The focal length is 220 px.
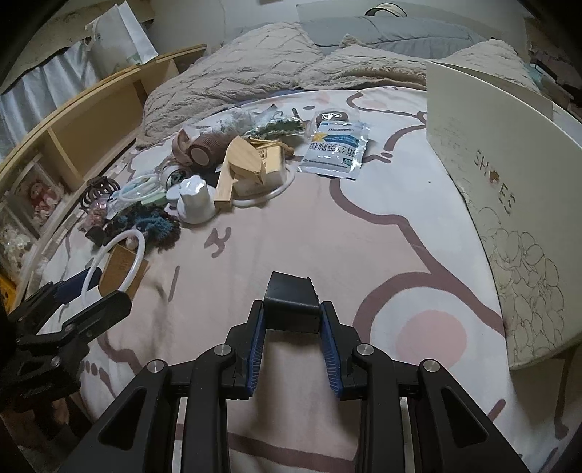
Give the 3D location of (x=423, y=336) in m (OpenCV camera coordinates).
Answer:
(0.076, 0.049, 0.108)

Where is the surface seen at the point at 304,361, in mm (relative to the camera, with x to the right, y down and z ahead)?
(6, 63, 118)

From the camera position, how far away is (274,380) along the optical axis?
113 mm

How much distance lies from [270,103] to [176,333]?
0.478 meters

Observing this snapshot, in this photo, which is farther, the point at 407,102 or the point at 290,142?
the point at 407,102

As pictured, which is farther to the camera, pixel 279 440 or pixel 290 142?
pixel 290 142

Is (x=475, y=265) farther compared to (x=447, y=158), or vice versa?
(x=447, y=158)

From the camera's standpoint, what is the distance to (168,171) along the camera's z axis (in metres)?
0.253

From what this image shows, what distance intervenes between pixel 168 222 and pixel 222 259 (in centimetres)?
8.8

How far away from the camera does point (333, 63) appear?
427mm

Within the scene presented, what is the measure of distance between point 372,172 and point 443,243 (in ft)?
0.349

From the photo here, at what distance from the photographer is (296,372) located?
0.114 metres

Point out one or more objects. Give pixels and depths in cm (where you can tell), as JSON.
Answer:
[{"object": "box", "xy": [509, 204]}, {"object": "black block", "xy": [291, 304], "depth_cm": 10.7}]

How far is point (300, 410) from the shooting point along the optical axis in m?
0.100

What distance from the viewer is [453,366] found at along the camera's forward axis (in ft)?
0.299

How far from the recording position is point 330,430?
0.089 meters

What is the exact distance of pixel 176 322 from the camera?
15.0 cm

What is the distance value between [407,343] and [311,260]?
0.285 feet
